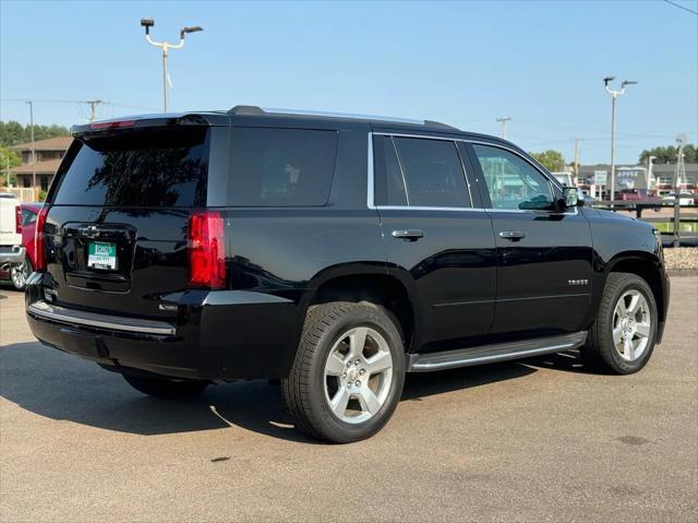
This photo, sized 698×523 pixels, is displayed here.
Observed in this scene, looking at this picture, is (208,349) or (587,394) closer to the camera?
(208,349)

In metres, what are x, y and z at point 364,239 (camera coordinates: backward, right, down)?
(-4.82, 0.10, -0.13)

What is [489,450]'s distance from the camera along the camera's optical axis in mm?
4727

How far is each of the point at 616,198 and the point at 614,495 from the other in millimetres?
67671

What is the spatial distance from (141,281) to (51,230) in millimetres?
1031

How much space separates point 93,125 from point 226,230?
1350 mm

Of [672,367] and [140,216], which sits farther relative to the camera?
[672,367]

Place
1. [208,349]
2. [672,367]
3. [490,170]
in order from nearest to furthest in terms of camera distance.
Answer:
[208,349]
[490,170]
[672,367]

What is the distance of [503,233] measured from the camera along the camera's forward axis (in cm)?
563

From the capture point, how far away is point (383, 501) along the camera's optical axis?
3924mm

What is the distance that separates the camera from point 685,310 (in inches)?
410

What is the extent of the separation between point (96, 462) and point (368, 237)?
2.04 m

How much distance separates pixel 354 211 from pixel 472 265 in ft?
3.33

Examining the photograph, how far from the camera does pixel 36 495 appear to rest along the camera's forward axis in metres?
4.04

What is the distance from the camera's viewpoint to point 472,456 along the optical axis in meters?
4.61

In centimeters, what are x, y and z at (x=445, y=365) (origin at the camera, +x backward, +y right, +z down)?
(-533, 65, 69)

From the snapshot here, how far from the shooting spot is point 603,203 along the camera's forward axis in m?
19.5

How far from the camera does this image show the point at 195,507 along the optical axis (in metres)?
3.87

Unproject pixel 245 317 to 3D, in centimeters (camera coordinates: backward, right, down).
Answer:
(-432, -56, 30)

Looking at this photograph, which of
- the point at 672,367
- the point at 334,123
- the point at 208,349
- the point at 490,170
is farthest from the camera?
the point at 672,367

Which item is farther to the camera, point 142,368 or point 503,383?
point 503,383

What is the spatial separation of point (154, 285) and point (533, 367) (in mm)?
3946

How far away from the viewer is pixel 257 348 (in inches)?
173
